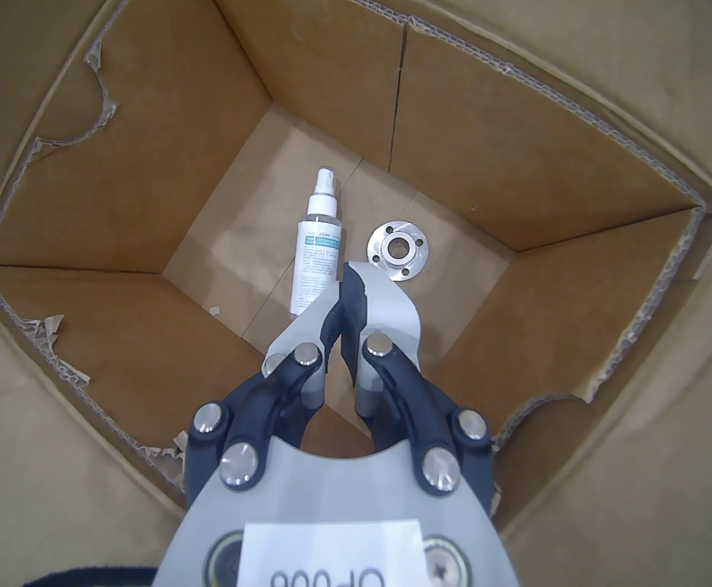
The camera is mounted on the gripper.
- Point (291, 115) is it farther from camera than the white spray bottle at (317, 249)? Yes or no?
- Yes
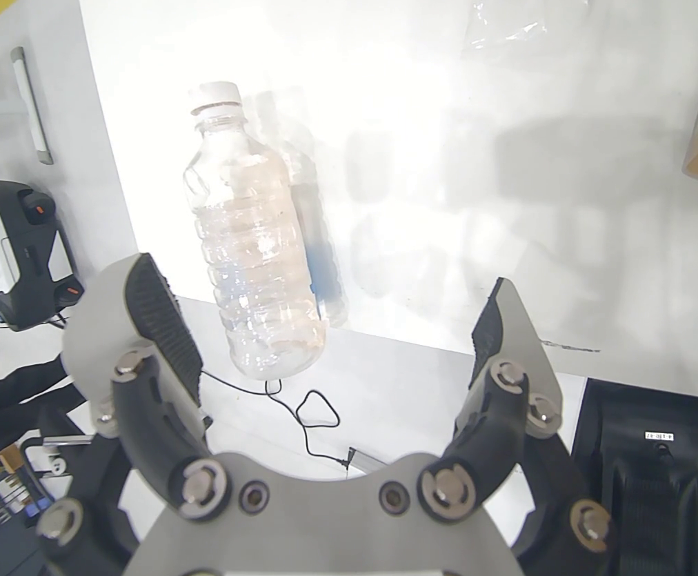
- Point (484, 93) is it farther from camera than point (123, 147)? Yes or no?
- No
